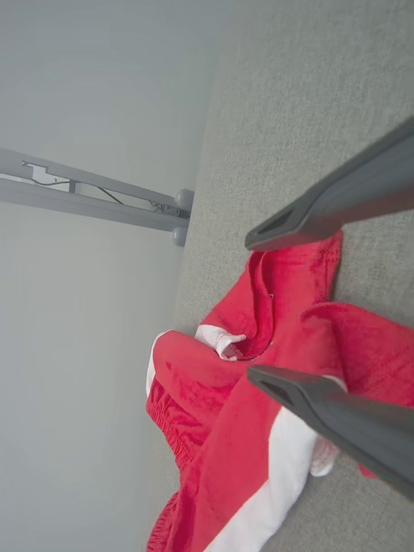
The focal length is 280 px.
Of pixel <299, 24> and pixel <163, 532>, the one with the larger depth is pixel <299, 24>.
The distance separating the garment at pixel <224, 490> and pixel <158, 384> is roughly 0.142 meters.
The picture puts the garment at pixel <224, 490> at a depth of 0.165 meters.
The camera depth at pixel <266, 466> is 0.144 meters.
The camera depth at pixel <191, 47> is 0.562 meters.
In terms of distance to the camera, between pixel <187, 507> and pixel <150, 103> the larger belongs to pixel <150, 103>.
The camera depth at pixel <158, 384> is 0.292 meters.
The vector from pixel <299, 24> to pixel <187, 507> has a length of 0.349 meters.
